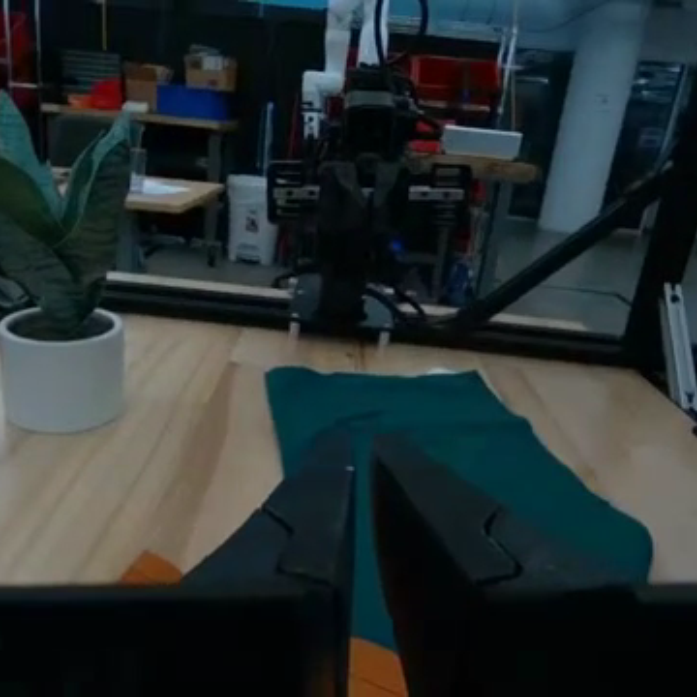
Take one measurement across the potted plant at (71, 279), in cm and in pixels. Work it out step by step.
Physical size: about 25.4 cm
Endpoints: (2, 94), (120, 411)
Size in pixels = sqrt((120 - 2)^2 + (411 - 94)^2) = 338 px
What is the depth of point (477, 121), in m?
3.729
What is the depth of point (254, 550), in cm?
6.4
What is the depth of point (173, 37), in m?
4.474
